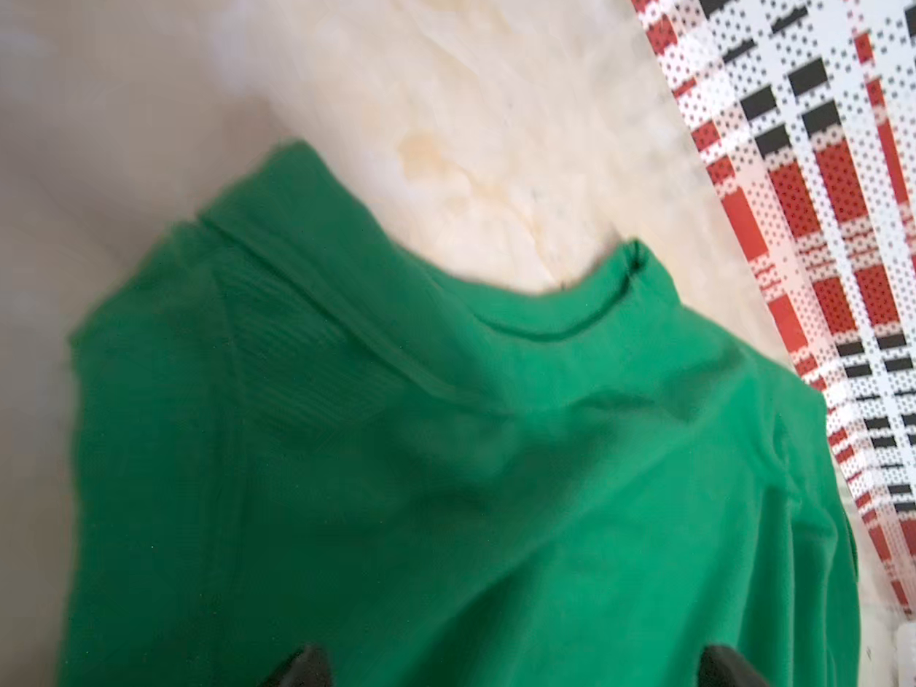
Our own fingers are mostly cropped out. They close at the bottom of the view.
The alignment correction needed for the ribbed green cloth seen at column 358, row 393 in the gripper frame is 1.4 in to the left and 1.4 in up.
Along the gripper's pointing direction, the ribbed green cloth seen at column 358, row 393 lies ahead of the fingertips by 1.9 in.
